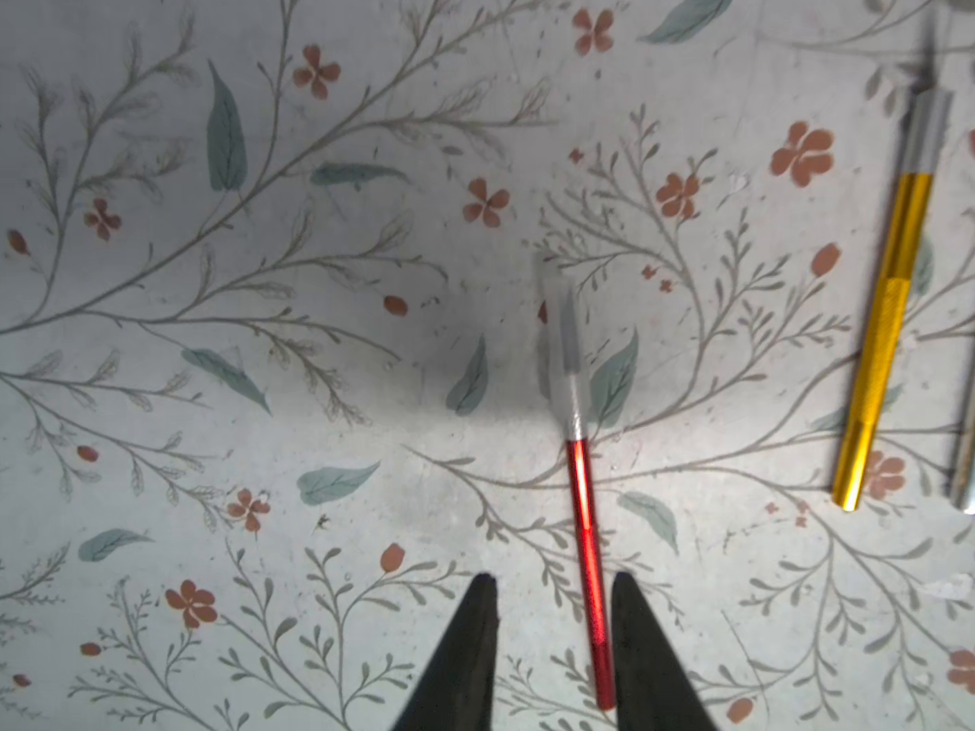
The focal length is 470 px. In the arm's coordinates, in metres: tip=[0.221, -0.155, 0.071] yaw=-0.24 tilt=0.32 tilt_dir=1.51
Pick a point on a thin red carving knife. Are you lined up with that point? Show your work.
Thin red carving knife: pixel (583, 542)
Where the gripper would land: (557, 466)
Error right in the picture ≈ 0.008 m
Error up in the picture ≈ -0.022 m
Picture right, in the arm's axes = (cos(yaw), sin(yaw)) = (cos(-0.24), sin(-0.24)) = (0.971, -0.238)
Picture up, in the arm's axes = (-sin(yaw), cos(yaw)) = (0.238, 0.971)
Move = error right × picture right + error up × picture up = 0.008 × (0.971, -0.238) + (-0.022) × (0.238, 0.971) = (0.003, -0.023) m
Goal = tip + move = (0.221, -0.155) + (0.003, -0.023) = (0.224, -0.178) m
Length of the move = √(0.003² + (-0.023)²) = 0.023 m
Lined up (within 0.02 m)? 0.023 ≥ 0.02, so no
